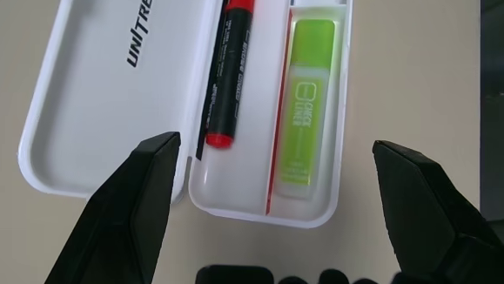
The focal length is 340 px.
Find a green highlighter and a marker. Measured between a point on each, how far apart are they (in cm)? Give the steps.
Green highlighter: pixel (300, 138), depth ~ 20.1 cm
Marker: pixel (231, 64), depth ~ 21.8 cm
Offset across the image ~ 6.3 cm
Depth offset = 21.8 - 20.1 = 1.7 cm
Total distance = sqrt(offset across the image**2 + depth offset**2) = sqrt(6.3**2 + 1.7**2) = 6.5 cm
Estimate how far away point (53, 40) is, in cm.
15.6
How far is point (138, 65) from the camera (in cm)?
19.3
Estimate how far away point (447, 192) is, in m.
0.085
